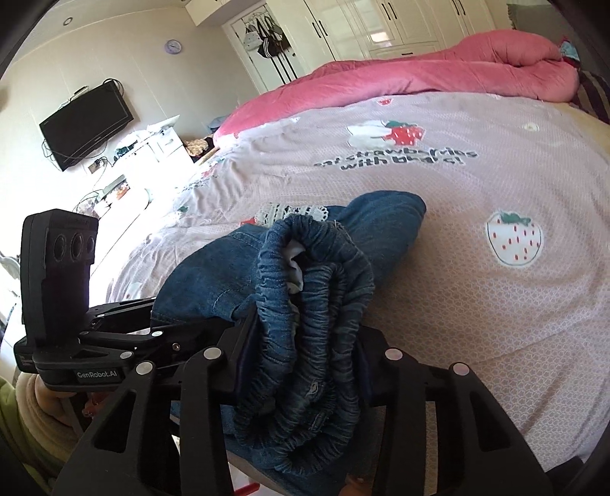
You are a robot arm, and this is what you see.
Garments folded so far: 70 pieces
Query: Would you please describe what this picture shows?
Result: A black gripper holds a bundled piece of blue denim clothing over a bed with a strawberry-patterned cover, with a wall-mounted screen and white cabinets in the background.
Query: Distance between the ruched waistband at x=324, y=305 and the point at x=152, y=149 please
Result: about 1.89 metres
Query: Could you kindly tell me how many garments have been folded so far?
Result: 70 pieces
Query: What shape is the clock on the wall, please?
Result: Round
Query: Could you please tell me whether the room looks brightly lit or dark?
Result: Brightly lit
